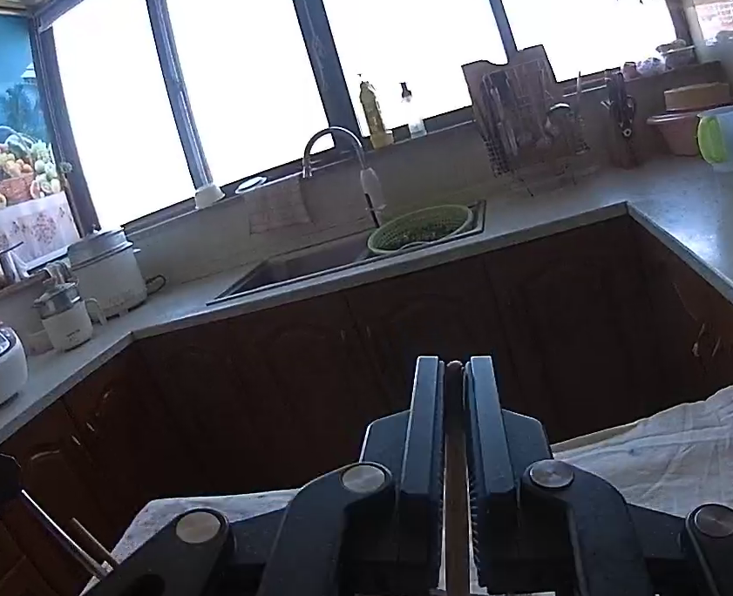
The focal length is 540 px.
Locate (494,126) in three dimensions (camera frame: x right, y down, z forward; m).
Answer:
(0.348, -0.469, 1.388)

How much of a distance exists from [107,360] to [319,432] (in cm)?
60.3

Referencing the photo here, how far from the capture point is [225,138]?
1894 mm

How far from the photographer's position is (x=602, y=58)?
151.6 cm

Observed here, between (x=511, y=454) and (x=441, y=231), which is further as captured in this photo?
(x=441, y=231)

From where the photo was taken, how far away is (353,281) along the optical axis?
49.00 inches

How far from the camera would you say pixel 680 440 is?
0.399m

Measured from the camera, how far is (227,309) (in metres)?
1.344

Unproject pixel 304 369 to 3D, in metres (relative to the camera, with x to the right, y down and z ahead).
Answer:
(-0.158, 0.180, 1.345)

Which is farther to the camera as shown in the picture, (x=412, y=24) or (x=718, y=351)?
(x=412, y=24)

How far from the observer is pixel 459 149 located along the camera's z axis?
1.543m

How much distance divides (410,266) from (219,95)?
44.71 inches

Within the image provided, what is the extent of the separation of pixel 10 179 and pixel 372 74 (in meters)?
1.465

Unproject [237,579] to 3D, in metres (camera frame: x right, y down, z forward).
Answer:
(-0.020, 0.042, 0.071)

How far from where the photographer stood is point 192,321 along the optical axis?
1.382 m

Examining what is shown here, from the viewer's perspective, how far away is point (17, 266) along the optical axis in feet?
5.266

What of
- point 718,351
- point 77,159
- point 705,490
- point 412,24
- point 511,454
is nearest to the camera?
point 511,454

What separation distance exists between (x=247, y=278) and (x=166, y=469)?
62.8 centimetres

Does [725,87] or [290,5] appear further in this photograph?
[290,5]

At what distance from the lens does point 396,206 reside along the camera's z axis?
5.338 ft

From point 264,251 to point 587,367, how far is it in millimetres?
1103

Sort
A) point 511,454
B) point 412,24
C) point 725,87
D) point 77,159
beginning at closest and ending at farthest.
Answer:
point 511,454 → point 725,87 → point 412,24 → point 77,159

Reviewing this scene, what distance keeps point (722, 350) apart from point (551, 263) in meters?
0.527
